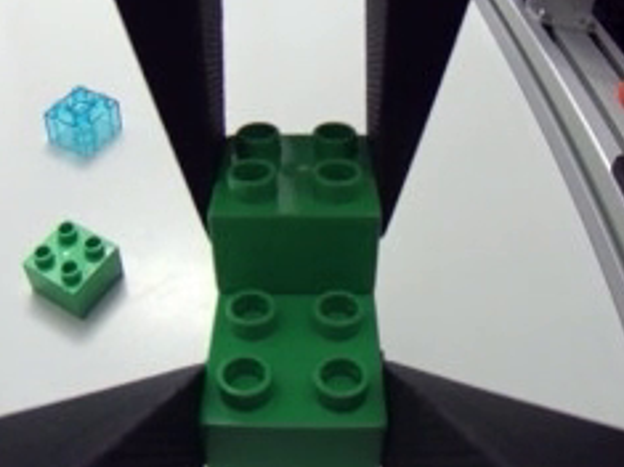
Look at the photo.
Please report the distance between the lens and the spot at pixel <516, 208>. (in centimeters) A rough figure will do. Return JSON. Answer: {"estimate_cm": 32}
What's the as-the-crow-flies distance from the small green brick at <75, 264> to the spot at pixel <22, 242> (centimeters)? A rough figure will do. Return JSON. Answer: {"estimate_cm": 5}
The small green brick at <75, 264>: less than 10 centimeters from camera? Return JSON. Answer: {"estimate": false}
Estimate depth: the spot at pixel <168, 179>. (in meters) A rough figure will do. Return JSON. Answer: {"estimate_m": 0.31}
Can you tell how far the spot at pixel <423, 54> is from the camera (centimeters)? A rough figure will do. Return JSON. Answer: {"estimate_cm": 11}
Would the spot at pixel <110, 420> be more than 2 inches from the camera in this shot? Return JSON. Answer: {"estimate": true}
